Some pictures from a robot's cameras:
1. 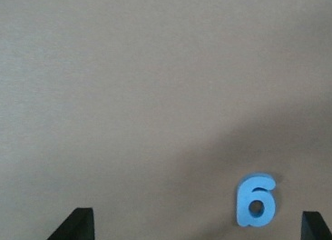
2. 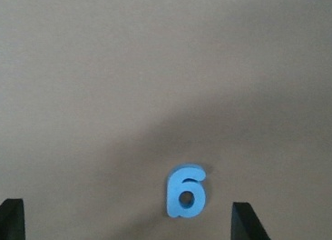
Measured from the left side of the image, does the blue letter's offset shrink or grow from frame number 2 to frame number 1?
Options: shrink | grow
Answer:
grow
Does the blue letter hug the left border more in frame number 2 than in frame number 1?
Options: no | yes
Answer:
yes
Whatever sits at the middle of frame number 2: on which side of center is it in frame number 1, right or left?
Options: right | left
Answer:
right
